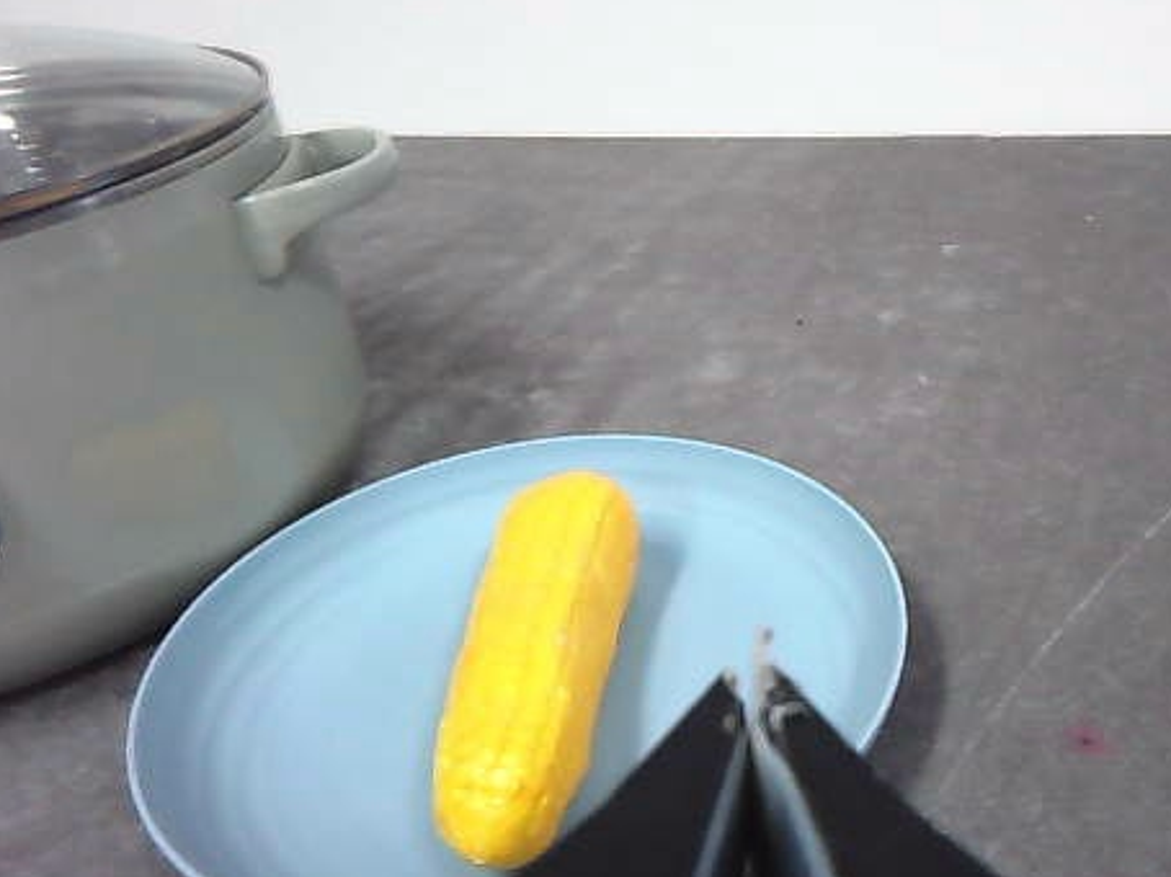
A string stretched from the plate at [272, 713] to the corn at [537, 661] would measure 8.9 cm.
The physical width of the corn comes out to 3.7 cm.
